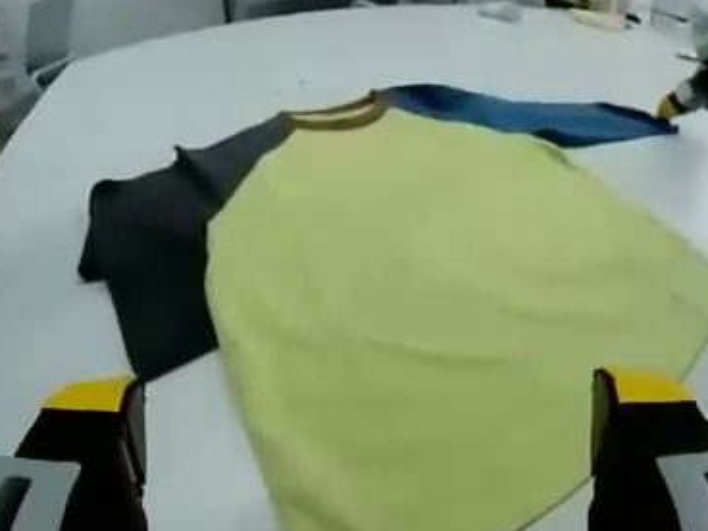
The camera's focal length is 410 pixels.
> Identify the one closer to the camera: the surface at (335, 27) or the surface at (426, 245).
surface at (426, 245)
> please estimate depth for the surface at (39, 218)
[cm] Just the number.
31.5
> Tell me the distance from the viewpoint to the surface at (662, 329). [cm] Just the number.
21.7
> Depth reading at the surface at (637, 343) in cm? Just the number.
21.3
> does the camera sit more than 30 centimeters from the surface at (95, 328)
No
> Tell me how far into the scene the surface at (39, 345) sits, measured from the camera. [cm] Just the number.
21.5
